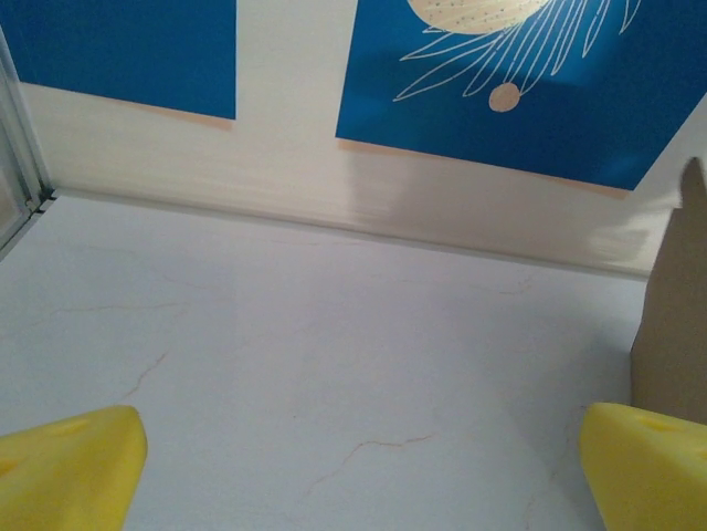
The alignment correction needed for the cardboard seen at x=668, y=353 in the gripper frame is 0.297 metres to the right and 0.182 metres down.
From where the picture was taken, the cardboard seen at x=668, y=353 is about 0.410 metres away.
